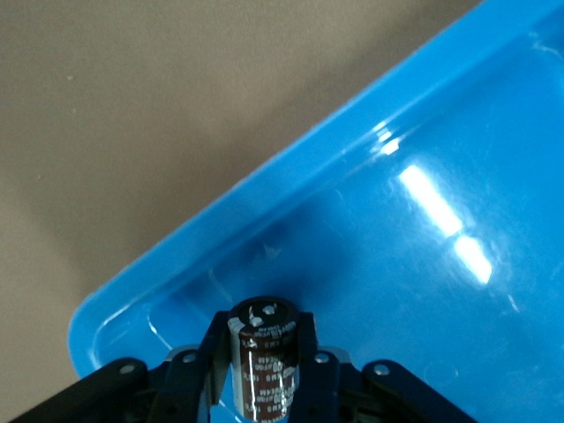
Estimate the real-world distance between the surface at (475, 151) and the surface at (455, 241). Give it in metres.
0.039 m
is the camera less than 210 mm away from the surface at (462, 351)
yes
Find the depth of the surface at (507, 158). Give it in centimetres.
13.6 cm
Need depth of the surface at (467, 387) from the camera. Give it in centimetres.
16.9 cm
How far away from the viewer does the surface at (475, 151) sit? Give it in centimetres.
13.7 cm
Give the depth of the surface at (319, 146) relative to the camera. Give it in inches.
4.5 in
